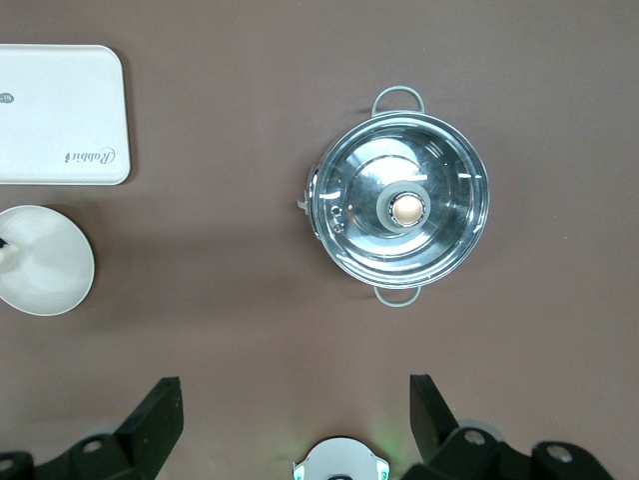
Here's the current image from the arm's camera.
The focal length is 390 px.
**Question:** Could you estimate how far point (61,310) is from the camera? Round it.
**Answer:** Roughly 69 centimeters.

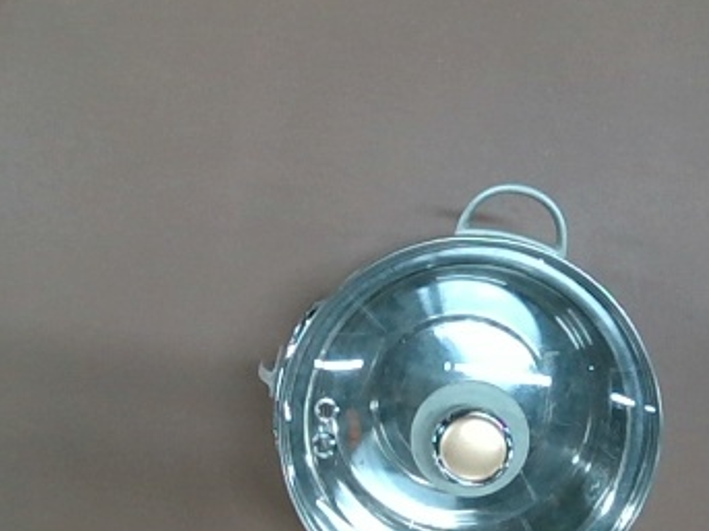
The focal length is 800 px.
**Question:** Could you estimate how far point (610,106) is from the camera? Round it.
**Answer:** Roughly 62 centimeters.

